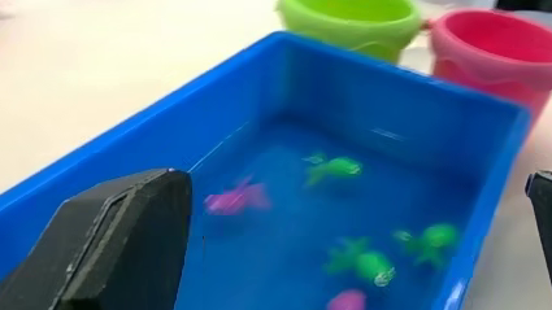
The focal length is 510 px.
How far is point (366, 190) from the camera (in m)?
0.34
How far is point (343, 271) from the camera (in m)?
0.28
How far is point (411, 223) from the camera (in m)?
0.32
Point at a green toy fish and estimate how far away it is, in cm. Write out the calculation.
Location: (343, 166)
Opposite edges: (307, 171), (356, 160)
Apparent span = √((356 − 307)² + (171 − 160)²) = 50 px
True span ≈ 3.6 cm
Distance from the camera = focal length × true span ÷ apparent span = 510 × 3.6 ÷ 50 = 36.7 cm
